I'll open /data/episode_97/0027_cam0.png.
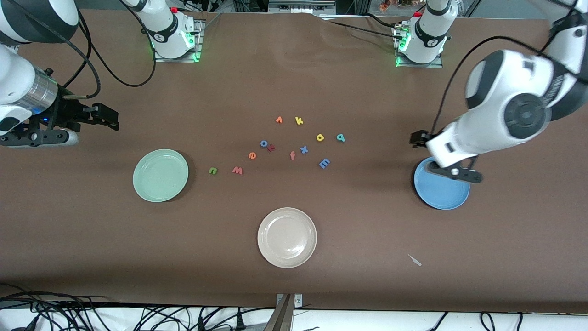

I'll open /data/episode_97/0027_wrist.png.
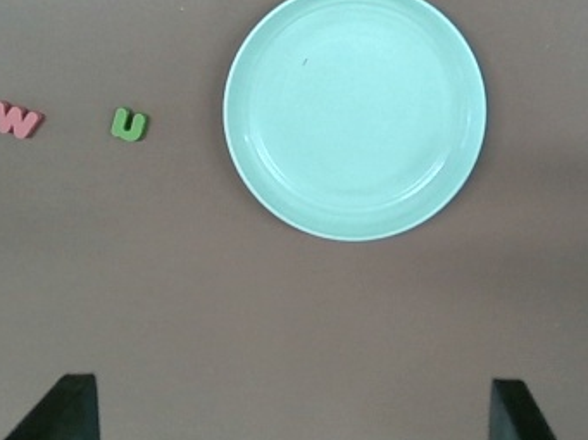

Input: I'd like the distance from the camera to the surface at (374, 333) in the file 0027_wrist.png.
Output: 23.0in
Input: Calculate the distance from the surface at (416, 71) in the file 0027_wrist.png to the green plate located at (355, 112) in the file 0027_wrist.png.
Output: 2.2in
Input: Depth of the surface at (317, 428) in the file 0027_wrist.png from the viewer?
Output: 24.3in
